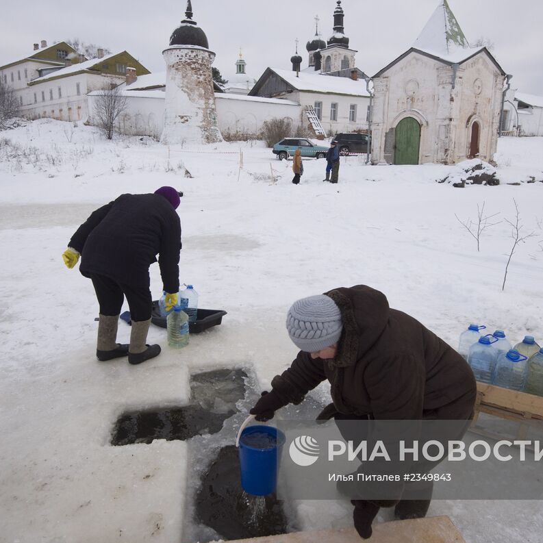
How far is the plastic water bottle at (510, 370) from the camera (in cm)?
295.5
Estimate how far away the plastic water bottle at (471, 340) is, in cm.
347.5
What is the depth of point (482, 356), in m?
3.080
